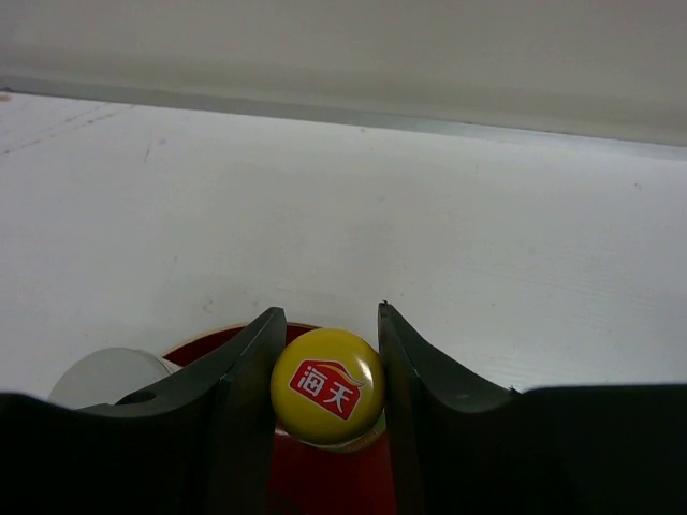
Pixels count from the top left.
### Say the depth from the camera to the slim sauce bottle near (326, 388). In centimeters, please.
11.1 centimeters from the camera.

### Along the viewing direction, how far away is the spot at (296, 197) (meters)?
Approximately 0.394 meters.

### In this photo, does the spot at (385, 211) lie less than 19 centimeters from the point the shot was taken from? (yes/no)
no

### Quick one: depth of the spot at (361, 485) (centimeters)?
That's 28.8 centimeters.

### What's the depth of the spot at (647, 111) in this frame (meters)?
It's roughly 0.356 meters from the lens.

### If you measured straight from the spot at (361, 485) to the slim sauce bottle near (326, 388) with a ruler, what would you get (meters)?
Roughly 0.214 meters.

